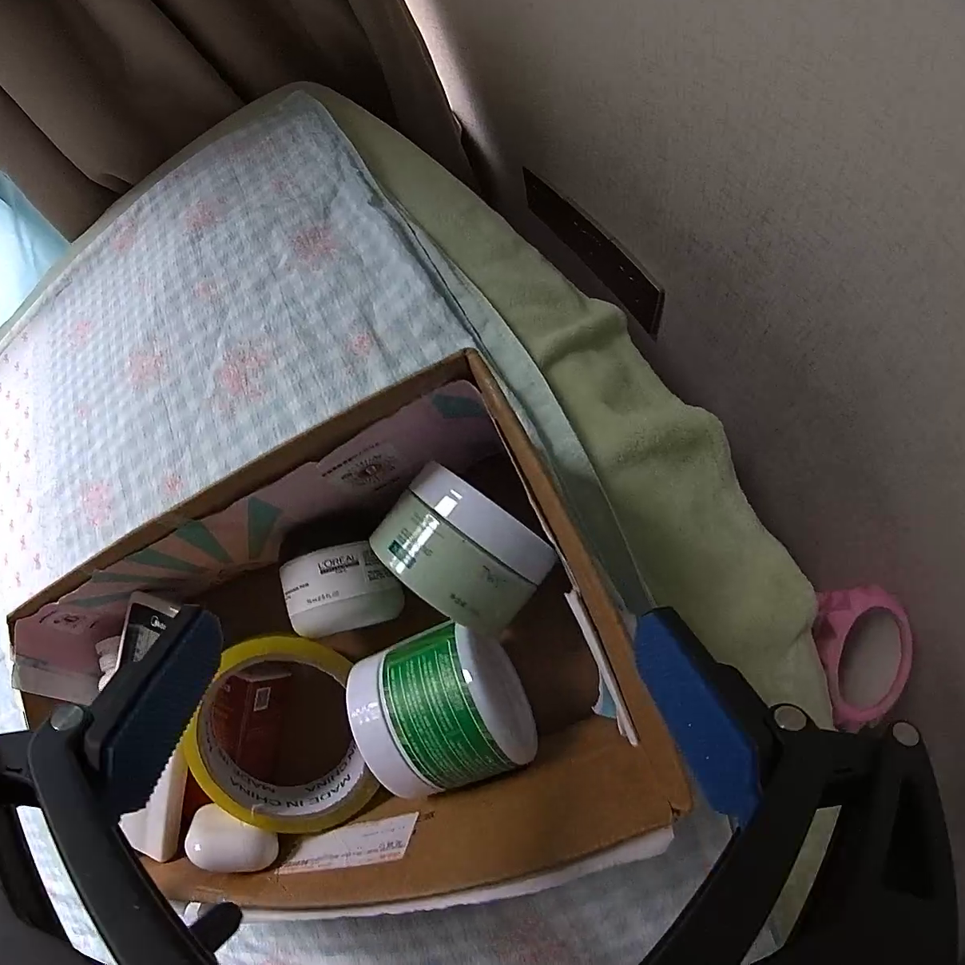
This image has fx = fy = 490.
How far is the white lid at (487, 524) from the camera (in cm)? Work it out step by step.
Actual span ≈ 6.3 cm
Endpoints: (419, 473), (549, 571)
Span in pixels = sqrt((549 - 419)^2 + (571 - 473)^2) = 163 px
Distance from the camera = focal length * actual span / span in pixels = 490 * 6.3 / 163 = 18.9 cm
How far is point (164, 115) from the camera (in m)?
0.450
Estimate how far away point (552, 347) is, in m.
0.268
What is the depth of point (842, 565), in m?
0.302
